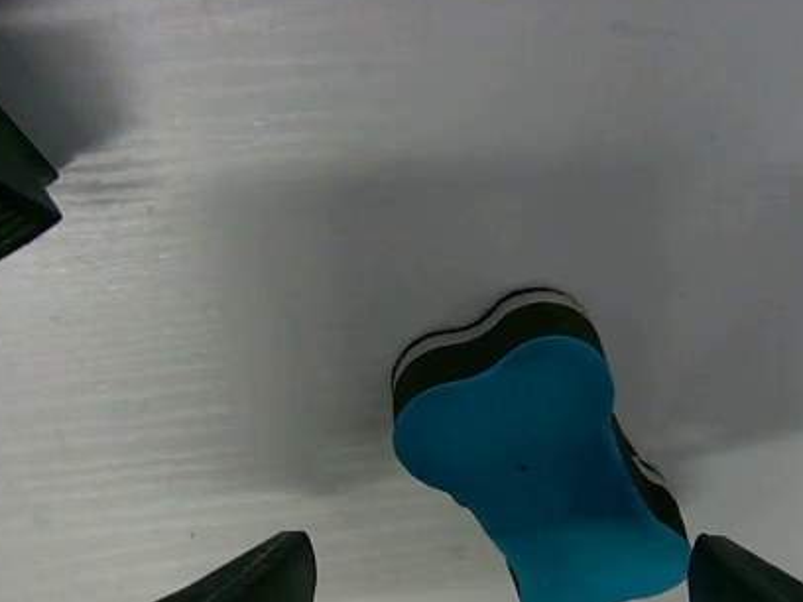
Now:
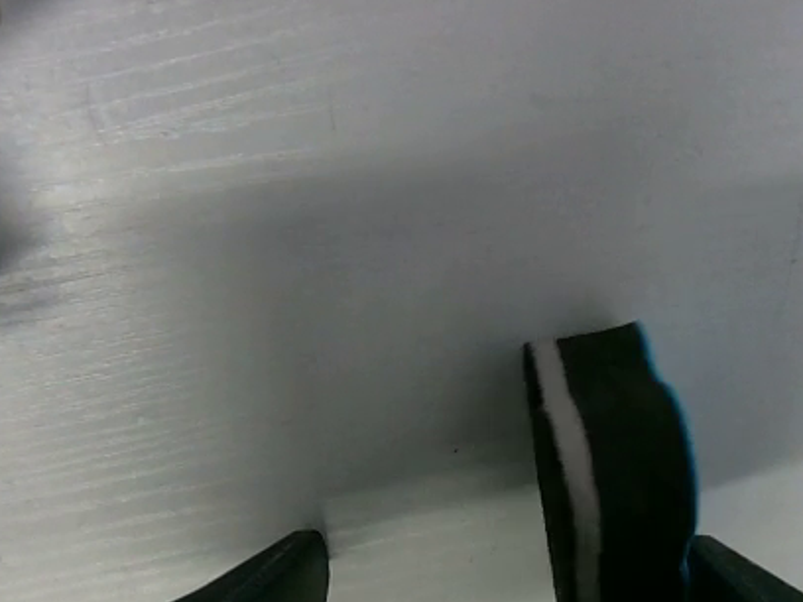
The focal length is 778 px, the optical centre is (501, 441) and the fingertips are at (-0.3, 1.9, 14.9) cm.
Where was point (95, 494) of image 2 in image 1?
[158, 382]
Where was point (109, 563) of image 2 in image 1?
[159, 457]
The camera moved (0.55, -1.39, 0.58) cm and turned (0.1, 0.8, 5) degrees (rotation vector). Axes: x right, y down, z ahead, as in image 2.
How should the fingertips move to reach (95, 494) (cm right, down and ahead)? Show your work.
In image 1: (158, 382)
Lens distortion: small
Without the rotation = (158, 382) rotated by (-0.1, -0.8, -5) degrees = (141, 414)
Shift in y = 414 - 494 = -80 px
Pixels from centre = 414 - 441 = -27 px
Depth = (focal length · move down - pixels from centre · move ahead) / shift = (778 · (-1.39) - (-27) · 0.58) / (-80) = (-1081.42 - (-15.66)) / (-80) = -1065.76 / (-80) = 13.3 cm
Right of the camera = (x - centre x) · depth / focal length = (95 - 501) · 13.3 / 778 = -6.9 cm
Down from the camera = (y - centre y) · depth / focal length = (494 - 441) · 13.3 / 778 = 0.9 cm
Offset = (right, down, depth) - fingertips = (-6.9, 0.9, 13.3) - (-0.3, 1.9, 14.9) = (-6.6, -1.0, -1.6) cm
Is that point where the fingertips would close? no
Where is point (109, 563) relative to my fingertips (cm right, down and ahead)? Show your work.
In image 1: (159, 457)
Lens distortion: small
Without the rotation = (159, 457) rotated by (-0.1, -0.8, -5) degrees = (149, 489)
Shift in y = 489 - 563 = -74 px
Pixels from centre = 489 - 441 = 48 px
Depth = (focal length · move down - pixels from centre · move ahead) / shift = (778 · (-1.39) - 48 · 0.58) / (-74) = (-1081.42 - 27.84) / (-74) = -1109.26 / (-74) = 15.0 cm
Right of the camera = (x - centre x) · depth / focal length = (109 - 501) · 15.0 / 778 = -7.6 cm
Down from the camera = (y - centre y) · depth / focal length = (563 - 441) · 15.0 / 778 = 2.4 cm
Offset = (right, down, depth) - fingertips = (-7.6, 2.4, 15.0) - (-0.3, 1.9, 14.9) = (-7.3, 0.5, 0.1) cm
Is that point where the fingertips would close? no
